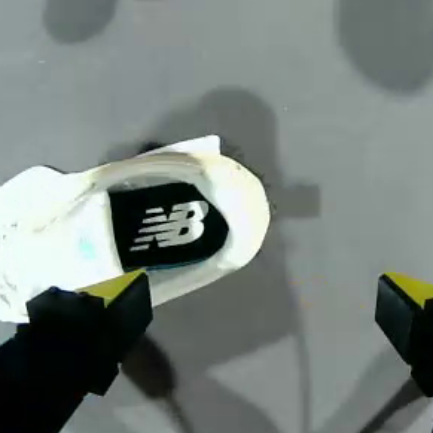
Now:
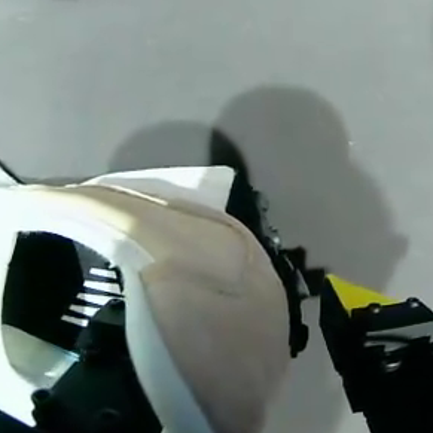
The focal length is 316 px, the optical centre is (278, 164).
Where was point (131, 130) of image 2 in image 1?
[145, 126]
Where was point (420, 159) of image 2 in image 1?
[333, 113]
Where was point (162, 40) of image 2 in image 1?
[154, 65]
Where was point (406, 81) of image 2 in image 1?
[316, 63]
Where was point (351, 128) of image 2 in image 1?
[283, 100]
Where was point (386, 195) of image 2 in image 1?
[313, 139]
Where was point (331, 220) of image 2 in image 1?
[280, 160]
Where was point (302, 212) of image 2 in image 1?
[261, 157]
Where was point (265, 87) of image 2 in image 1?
[225, 84]
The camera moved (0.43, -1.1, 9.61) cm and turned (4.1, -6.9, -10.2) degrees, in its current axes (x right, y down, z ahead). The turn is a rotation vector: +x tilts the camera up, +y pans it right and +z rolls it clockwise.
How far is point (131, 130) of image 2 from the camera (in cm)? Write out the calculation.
Match in image 1: (145, 126)
Lens distortion: too large to triangulate
Depth ≈ 14.9 cm
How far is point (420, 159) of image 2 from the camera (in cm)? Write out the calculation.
Match in image 1: (333, 113)
Lens distortion: too large to triangulate
Depth ≈ 16.8 cm
